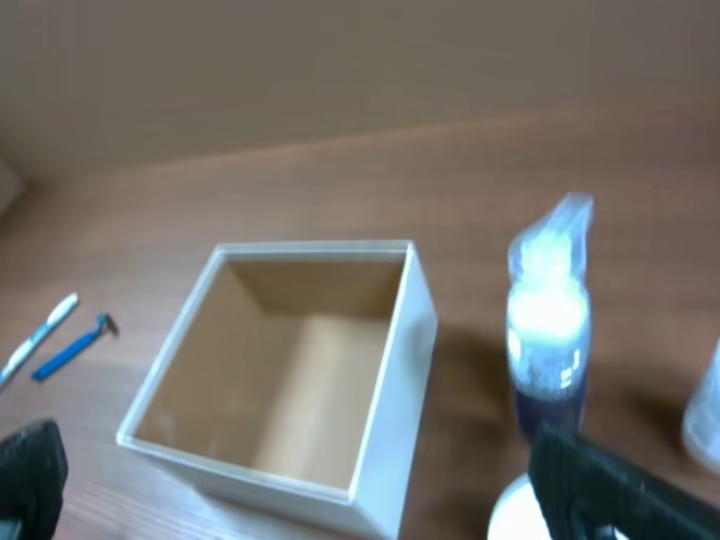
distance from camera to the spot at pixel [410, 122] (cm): 64.6
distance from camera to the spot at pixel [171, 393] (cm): 37.7
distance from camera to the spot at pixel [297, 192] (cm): 63.8
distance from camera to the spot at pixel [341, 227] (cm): 56.8
